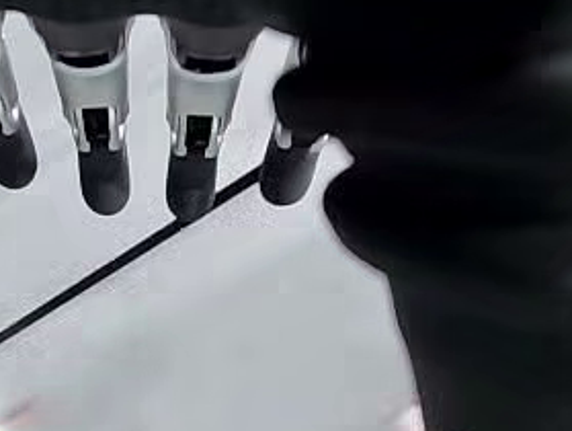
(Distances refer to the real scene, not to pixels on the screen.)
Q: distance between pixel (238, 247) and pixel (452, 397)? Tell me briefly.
The estimated distance from pixel (452, 397) to pixel (238, 247) is 10.3 in.
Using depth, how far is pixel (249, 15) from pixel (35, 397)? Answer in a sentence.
The segment joining pixel (249, 15) and pixel (35, 397) has a length of 14.6 in.
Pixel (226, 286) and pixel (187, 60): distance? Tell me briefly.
The distance separating pixel (226, 286) and pixel (187, 60) is roughly 8.3 in.
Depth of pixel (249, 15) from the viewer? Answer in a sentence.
In this image, the depth of pixel (249, 15) is roughly 2.7 in.
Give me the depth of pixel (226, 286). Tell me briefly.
The distance from the camera to pixel (226, 286) is 13.0 in.
